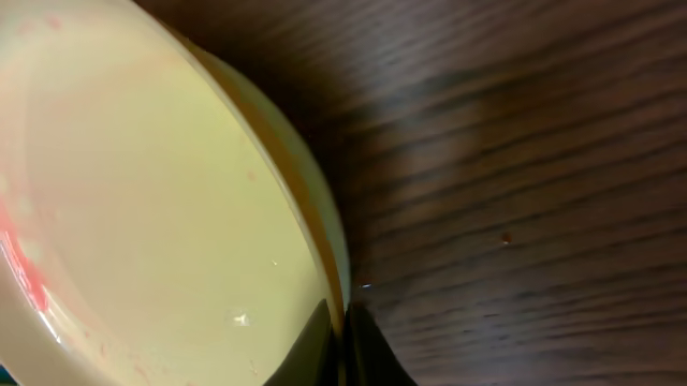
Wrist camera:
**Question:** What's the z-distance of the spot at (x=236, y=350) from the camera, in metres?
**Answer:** Estimated at 0.16 metres.

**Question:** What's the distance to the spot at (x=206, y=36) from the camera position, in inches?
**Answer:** Roughly 6 inches from the viewpoint.

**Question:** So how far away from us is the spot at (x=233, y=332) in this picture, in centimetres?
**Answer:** Close to 16 centimetres.

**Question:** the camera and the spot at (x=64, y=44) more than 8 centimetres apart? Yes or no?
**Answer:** Yes.

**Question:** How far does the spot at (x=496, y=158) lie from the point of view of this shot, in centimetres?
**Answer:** About 13 centimetres from the camera.

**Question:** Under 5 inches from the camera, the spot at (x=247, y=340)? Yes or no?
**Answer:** No.

